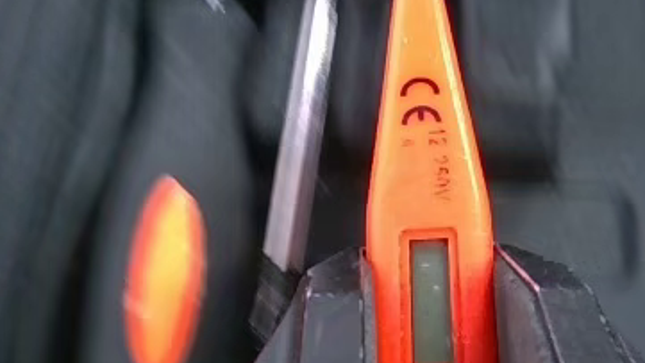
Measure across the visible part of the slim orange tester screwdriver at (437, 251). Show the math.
Actual size ≈ 1.7 cm
Edge pixels: (365, 254), (493, 250)
Apparent size = √((493 - 365)² + (254 - 250)²) = 128 px
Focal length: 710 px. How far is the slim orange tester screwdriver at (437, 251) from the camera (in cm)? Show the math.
Distance = focal length × actual size / apparent size = 710 × 1.7 / 128 = 9.4 cm
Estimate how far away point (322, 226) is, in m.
0.12
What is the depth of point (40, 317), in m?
0.11
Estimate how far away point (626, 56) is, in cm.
13.9
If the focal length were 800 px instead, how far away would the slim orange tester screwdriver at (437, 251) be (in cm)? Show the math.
Distance = focal length × actual size / apparent size = 800 × 1.7 / 128 = 10.6 cm
